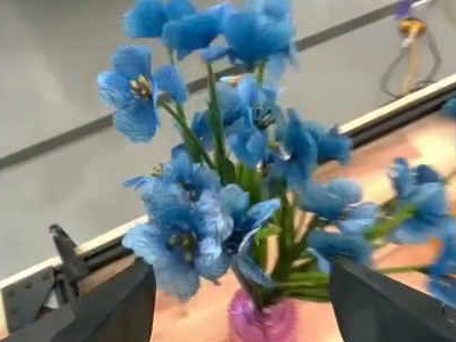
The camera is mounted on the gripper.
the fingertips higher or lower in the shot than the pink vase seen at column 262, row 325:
higher
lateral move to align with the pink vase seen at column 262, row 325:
3.0 centimetres to the right
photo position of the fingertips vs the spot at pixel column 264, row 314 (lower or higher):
higher
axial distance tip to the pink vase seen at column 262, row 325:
14.1 centimetres
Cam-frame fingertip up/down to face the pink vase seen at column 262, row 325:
down
